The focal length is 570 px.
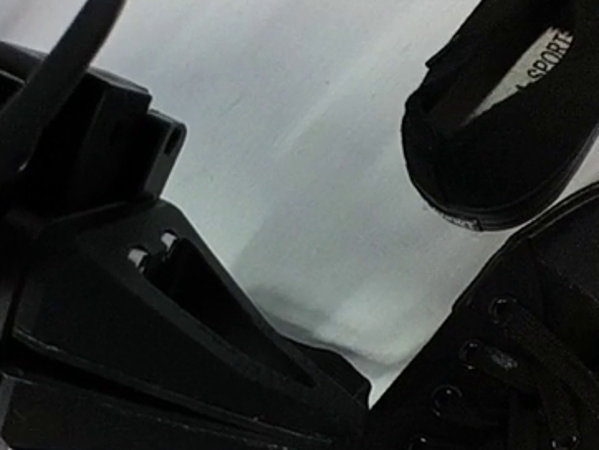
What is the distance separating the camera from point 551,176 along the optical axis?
0.18 m

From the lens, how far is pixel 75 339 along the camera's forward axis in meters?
0.10

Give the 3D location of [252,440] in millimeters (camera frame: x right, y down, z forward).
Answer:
(-10, 46, 115)

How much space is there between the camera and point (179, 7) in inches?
12.78

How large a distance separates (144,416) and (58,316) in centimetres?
2.7

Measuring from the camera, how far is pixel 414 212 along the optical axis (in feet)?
0.76

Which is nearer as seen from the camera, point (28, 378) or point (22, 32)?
point (28, 378)

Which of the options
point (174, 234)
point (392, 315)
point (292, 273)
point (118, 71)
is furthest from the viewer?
point (118, 71)

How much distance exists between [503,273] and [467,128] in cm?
4.7

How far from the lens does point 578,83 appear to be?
0.554 ft

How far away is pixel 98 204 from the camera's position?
129 millimetres

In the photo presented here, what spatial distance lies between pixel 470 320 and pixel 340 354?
0.228 ft

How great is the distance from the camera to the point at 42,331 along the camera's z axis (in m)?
0.10

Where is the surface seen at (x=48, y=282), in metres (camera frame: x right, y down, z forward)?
(-0.046, 0.010, 0.098)

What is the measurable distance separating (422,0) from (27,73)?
0.21 metres

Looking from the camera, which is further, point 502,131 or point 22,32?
point 22,32

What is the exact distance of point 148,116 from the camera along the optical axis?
0.453 feet

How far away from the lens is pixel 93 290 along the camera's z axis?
0.10 metres

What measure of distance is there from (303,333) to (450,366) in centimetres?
8.1

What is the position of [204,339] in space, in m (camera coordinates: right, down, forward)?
(-0.019, 0.023, 0.109)

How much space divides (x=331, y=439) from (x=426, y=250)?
11.9 centimetres

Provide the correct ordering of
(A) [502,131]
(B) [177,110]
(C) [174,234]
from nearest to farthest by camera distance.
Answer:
(C) [174,234]
(A) [502,131]
(B) [177,110]
